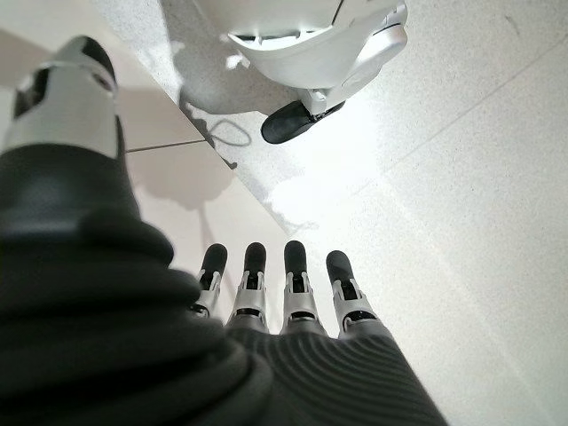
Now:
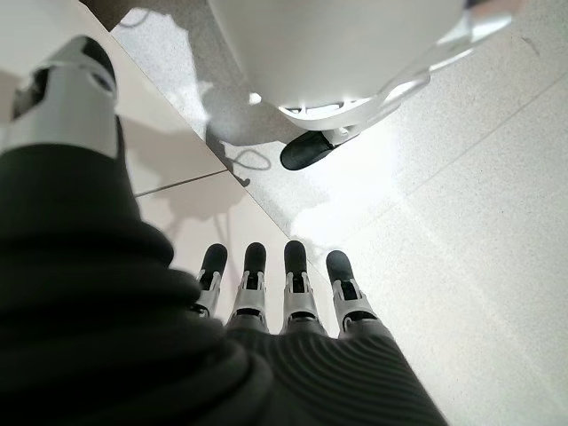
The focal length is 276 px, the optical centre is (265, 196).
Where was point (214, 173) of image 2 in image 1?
[190, 142]
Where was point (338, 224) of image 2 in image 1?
[317, 199]
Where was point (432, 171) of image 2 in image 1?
[410, 149]
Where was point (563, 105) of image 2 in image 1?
[537, 86]
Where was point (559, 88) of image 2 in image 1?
[536, 69]
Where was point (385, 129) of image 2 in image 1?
[367, 104]
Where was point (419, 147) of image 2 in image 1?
[399, 124]
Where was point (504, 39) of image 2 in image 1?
[487, 16]
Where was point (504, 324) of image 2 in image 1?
[467, 295]
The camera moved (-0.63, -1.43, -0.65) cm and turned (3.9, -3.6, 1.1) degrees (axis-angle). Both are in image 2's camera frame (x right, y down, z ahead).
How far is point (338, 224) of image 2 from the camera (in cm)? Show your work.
Match in image 1: (317, 199)
Lens distortion: small
With the camera's turn undone = (317, 199) rotated by (-3.9, 3.6, -1.1) degrees = (336, 217)
Parallax in y = 217 - 224 = -7 px, too small to triangulate
Depth ≈ 60.7 cm
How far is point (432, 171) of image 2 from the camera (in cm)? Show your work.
Match in image 1: (410, 149)
Lens distortion: small
With the camera's turn undone = (410, 149) rotated by (-3.9, 3.6, -1.1) degrees = (431, 164)
Parallax in y = 164 - 171 = -7 px, too small to triangulate
Depth ≈ 57.8 cm
